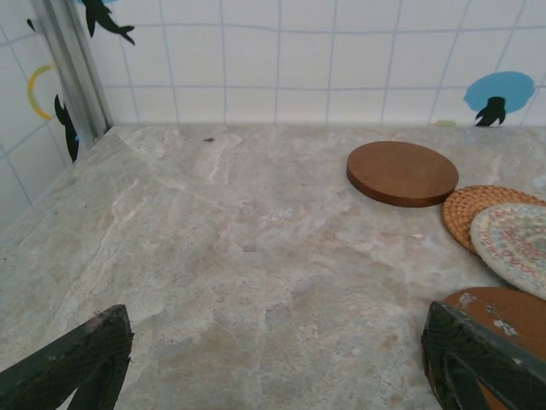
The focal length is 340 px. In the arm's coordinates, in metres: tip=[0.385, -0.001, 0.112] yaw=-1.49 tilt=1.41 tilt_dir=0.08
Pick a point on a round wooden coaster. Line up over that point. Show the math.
Round wooden coaster: pixel (401, 174)
Spot straight below the gripper: below the picture
Error right in the picture: about 0.125 m
Error up in the picture: about 0.227 m
Picture right, in the arm's axes = (cos(yaw), sin(yaw)) = (cos(-1.49), sin(-1.49)) = (0.081, -0.997)
Picture up, in the arm's axes = (-sin(yaw), cos(yaw)) = (0.997, 0.081)
Move = error right * picture right + error up * picture up = 0.125 * (0.081, -0.997) + 0.227 * (0.997, 0.081) = (0.236, -0.106) m
Goal = tip + move = (0.385, -0.001) + (0.236, -0.106) = (0.621, -0.107) m
Distance to move = sqrt(0.236^2 + (-0.106)^2) = 0.259 m
Lined up before the move (within 0.02 m)? 0.259 >= 0.02, so no
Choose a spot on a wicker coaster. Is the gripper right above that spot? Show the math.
Wicker coaster: pixel (467, 201)
Spot straight below the gripper: below the picture
Error right in the picture: about 0.174 m
Error up in the picture: about 0.189 m
Picture right, in the arm's axes = (cos(yaw), sin(yaw)) = (cos(-1.49), sin(-1.49)) = (0.081, -0.997)
Picture up, in the arm's axes = (-sin(yaw), cos(yaw)) = (0.997, 0.081)
Move = error right * picture right + error up * picture up = 0.174 * (0.081, -0.997) + 0.189 * (0.997, 0.081) = (0.203, -0.158) m
Goal = tip + move = (0.385, -0.001) + (0.203, -0.158) = (0.588, -0.159) m
Distance to move = sqrt(0.203^2 + (-0.158)^2) = 0.257 m
Lined up (within 0.02 m)? 0.257 >= 0.02, so no
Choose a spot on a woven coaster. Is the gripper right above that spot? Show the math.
Woven coaster: pixel (507, 231)
Spot straight below the gripper: below the picture
Error right in the picture: about 0.183 m
Error up in the picture: about 0.143 m
Picture right, in the arm's axes = (cos(yaw), sin(yaw)) = (cos(-1.49), sin(-1.49)) = (0.081, -0.997)
Picture up, in the arm's axes = (-sin(yaw), cos(yaw)) = (0.997, 0.081)
Move = error right * picture right + error up * picture up = 0.183 * (0.081, -0.997) + 0.143 * (0.997, 0.081) = (0.157, -0.171) m
Goal = tip + move = (0.385, -0.001) + (0.157, -0.171) = (0.542, -0.172) m
Distance to move = sqrt(0.157^2 + (-0.171)^2) = 0.232 m
Lined up (within 0.02 m)? 0.232 >= 0.02, so no
